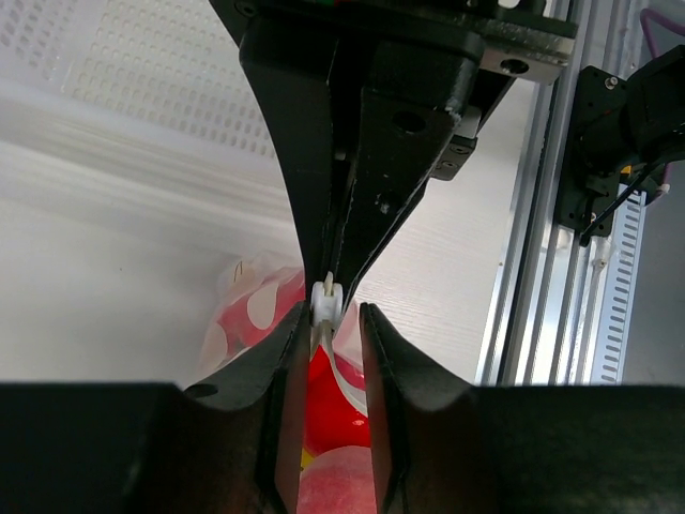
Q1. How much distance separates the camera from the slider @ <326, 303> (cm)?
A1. Estimated at 14.0cm.

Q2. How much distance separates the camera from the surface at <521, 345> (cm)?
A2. Estimated at 43.7cm.

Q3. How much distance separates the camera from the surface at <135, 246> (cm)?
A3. Estimated at 36.8cm.

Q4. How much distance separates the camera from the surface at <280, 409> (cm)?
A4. Estimated at 7.5cm.

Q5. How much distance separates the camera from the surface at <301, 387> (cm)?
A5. Estimated at 11.0cm.

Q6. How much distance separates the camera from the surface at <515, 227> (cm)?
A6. Estimated at 45.2cm.

